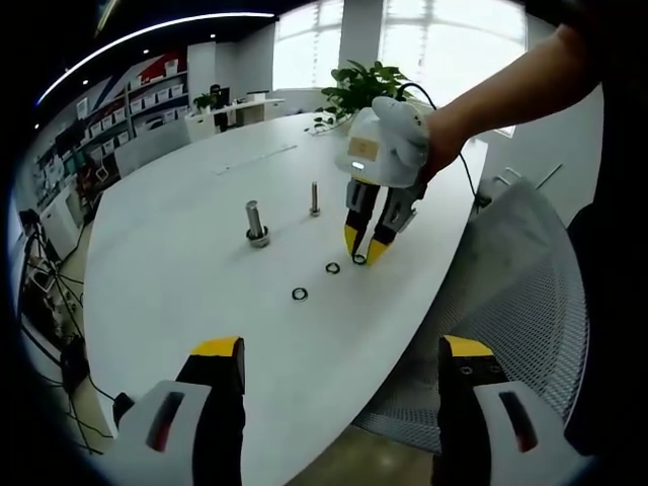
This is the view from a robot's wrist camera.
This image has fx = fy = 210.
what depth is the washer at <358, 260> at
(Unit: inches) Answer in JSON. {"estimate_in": 11.8}
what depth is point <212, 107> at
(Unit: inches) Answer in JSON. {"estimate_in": 78.2}
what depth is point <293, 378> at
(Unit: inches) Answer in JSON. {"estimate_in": 7.0}
